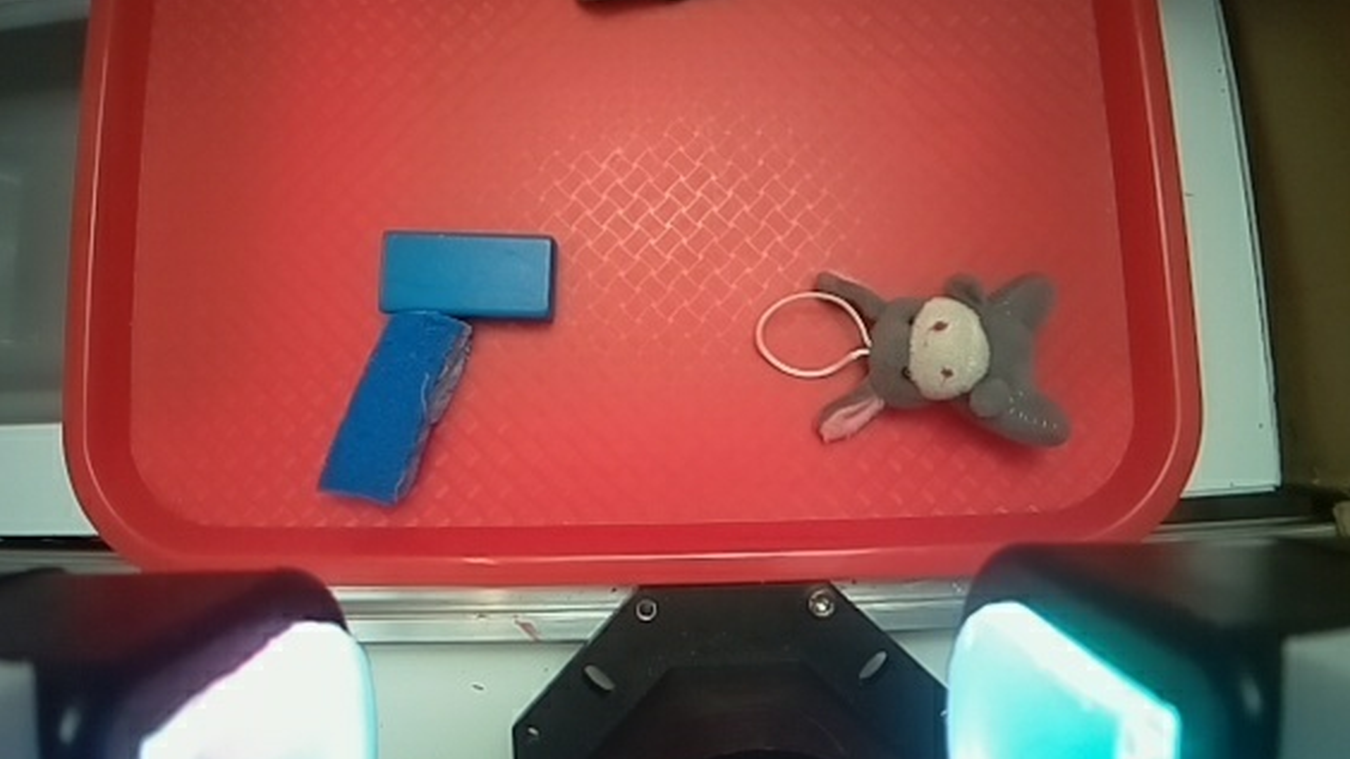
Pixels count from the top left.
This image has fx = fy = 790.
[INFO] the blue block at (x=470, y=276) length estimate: 0.065 m.
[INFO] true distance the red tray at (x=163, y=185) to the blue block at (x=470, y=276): 0.135 m.
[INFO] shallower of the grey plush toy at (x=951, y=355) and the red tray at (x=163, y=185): The grey plush toy.
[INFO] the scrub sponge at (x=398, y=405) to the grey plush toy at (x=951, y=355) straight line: 0.194 m.
